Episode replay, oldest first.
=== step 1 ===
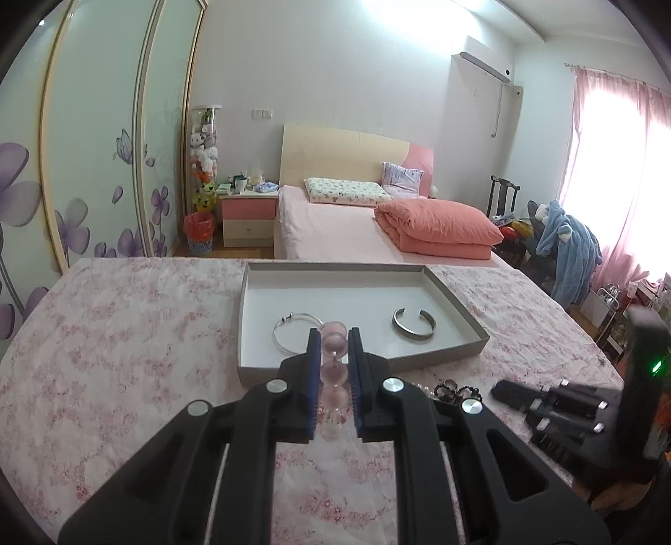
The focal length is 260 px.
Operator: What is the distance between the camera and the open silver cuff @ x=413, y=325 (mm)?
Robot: 376 mm
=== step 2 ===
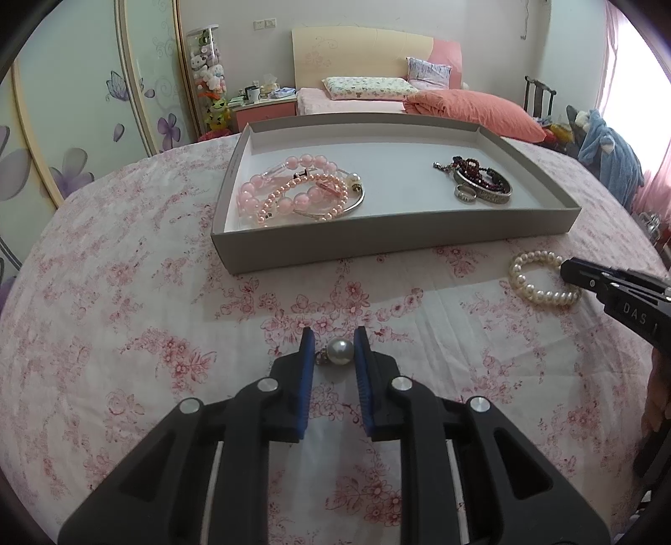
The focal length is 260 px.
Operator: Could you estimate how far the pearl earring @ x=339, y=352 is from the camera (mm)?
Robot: 117 mm
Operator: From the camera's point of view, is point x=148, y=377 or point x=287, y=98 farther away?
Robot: point x=287, y=98
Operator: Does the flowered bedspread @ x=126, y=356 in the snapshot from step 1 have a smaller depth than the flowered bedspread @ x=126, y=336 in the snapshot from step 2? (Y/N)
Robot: N
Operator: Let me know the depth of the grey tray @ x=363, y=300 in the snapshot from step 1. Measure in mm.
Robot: 413 mm
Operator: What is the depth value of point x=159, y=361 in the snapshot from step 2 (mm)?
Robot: 119 mm
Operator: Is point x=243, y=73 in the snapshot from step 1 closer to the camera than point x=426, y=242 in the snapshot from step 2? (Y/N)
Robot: N
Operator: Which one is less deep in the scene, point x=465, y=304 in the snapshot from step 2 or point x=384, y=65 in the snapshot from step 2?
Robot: point x=465, y=304 in the snapshot from step 2
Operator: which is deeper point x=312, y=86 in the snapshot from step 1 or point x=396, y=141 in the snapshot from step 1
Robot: point x=396, y=141 in the snapshot from step 1
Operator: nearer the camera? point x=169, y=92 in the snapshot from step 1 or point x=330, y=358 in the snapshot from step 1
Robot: point x=330, y=358 in the snapshot from step 1
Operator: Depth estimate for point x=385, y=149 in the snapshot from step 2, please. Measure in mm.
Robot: 274 mm
